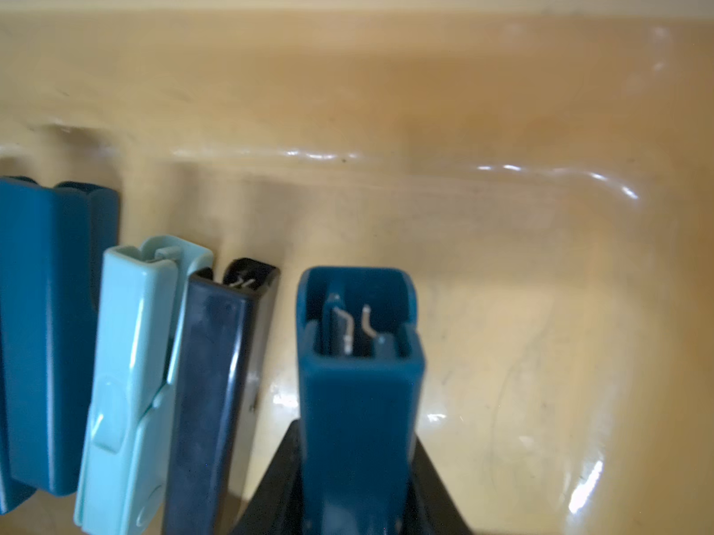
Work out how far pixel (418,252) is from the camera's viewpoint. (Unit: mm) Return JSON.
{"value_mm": 134}
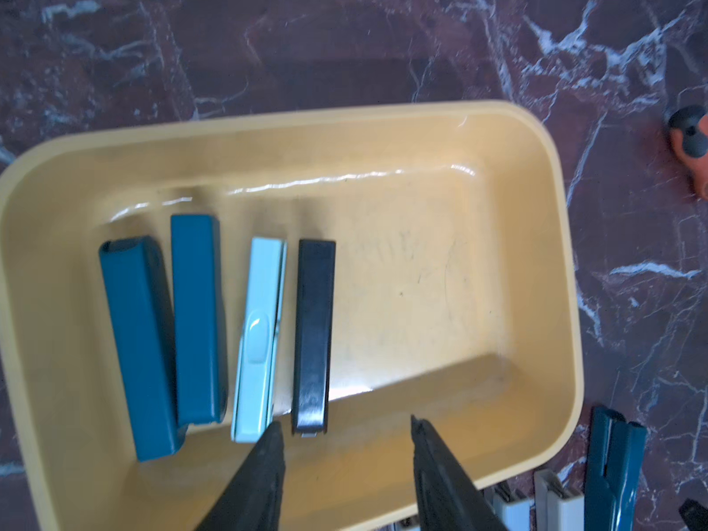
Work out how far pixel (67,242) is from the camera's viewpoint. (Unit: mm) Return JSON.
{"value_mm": 186}
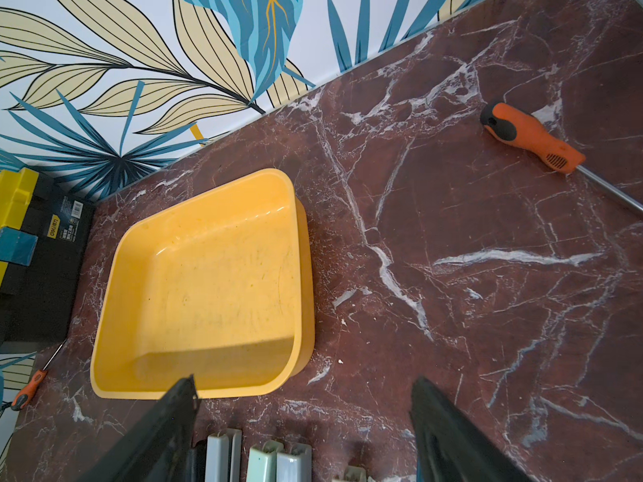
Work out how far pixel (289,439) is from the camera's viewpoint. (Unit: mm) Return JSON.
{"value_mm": 308}
